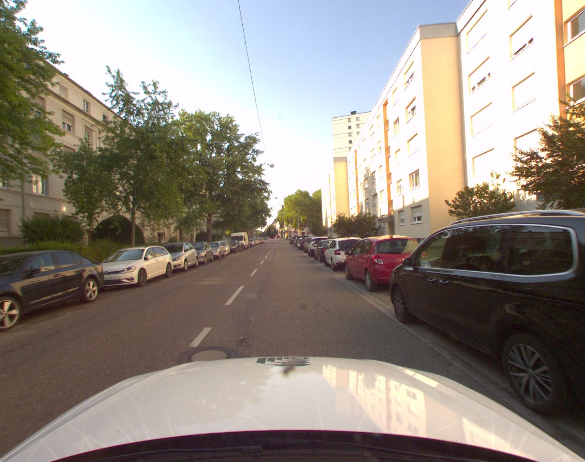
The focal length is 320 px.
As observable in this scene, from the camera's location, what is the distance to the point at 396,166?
30386mm

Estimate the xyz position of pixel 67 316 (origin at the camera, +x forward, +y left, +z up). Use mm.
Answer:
(7083, 5183, -1945)

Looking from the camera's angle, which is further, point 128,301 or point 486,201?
point 486,201

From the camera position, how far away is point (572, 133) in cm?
888

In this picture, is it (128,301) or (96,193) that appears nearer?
(128,301)

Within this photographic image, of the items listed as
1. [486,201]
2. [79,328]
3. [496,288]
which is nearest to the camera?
[496,288]

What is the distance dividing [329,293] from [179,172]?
1591 cm

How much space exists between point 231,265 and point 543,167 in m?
15.3

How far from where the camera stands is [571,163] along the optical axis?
8.67 meters

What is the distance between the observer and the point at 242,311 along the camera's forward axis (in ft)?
22.8

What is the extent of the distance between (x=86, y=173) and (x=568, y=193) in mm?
21764

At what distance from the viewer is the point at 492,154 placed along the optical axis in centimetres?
2021

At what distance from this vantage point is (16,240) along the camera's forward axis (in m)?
21.0

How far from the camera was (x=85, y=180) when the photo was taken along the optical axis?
19.0 metres

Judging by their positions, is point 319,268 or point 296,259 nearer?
point 319,268

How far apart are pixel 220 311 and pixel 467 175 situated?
21.8 m

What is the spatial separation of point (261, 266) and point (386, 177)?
68.9 feet

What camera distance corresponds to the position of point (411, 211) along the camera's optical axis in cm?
2709

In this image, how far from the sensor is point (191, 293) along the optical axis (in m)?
9.33

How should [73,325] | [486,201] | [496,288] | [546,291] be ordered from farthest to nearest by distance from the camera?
[486,201] > [73,325] > [496,288] > [546,291]

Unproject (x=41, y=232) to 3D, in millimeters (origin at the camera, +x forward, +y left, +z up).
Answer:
(18271, 14885, -119)

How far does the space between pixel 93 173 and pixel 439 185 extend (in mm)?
23020

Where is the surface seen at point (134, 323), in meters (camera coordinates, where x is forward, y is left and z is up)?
(6.07, 3.10, -1.77)
